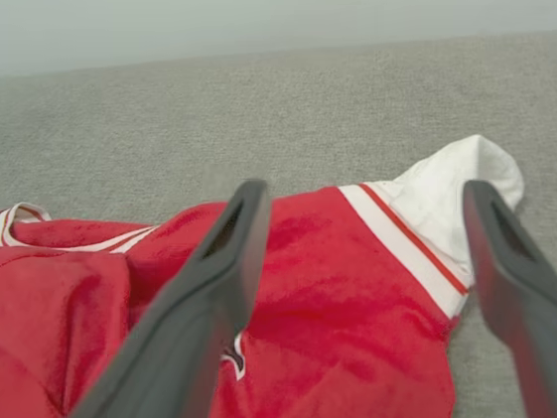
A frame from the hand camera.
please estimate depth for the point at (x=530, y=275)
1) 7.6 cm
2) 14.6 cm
1
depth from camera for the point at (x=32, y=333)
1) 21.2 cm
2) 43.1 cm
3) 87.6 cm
1
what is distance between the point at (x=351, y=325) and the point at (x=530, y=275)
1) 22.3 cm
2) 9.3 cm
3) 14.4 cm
3
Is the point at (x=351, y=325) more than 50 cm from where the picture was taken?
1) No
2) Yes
1
